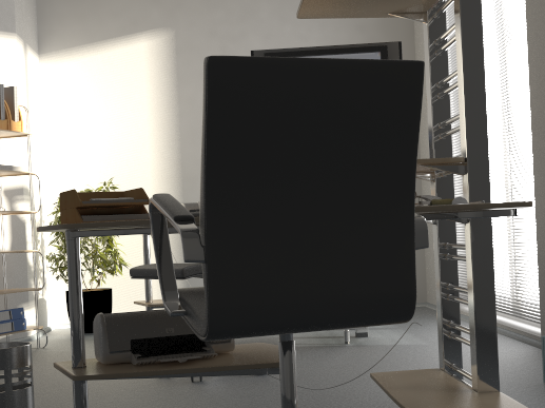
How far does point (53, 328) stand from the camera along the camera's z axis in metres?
7.37

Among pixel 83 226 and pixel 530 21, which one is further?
pixel 530 21

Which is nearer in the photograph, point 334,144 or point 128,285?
point 334,144

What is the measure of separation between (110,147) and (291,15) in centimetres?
180

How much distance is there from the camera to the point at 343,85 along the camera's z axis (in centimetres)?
200

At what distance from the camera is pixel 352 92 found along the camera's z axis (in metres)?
2.01

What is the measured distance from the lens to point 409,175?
2099 mm

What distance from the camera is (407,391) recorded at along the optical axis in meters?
3.01

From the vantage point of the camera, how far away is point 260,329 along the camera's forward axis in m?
2.04

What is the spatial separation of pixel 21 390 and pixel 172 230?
67cm

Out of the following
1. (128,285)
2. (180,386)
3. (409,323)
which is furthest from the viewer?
(128,285)

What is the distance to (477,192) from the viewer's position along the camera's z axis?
9.63 feet

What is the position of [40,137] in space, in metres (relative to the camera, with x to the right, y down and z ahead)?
(-1.78, -0.51, 7.42)

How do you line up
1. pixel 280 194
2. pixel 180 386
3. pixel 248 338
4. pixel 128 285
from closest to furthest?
pixel 280 194, pixel 180 386, pixel 248 338, pixel 128 285

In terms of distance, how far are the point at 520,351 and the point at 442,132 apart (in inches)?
69.7

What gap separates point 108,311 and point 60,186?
3.83ft

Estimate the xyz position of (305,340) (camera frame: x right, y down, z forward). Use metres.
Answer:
(0.20, 0.84, 5.74)

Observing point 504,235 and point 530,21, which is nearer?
point 530,21

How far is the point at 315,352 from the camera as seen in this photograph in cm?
513

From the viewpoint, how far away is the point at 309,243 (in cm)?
205

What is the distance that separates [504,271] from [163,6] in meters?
3.59

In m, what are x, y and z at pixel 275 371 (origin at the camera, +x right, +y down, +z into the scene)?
(0.01, 0.52, 2.88)

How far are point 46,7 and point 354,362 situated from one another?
14.0 ft
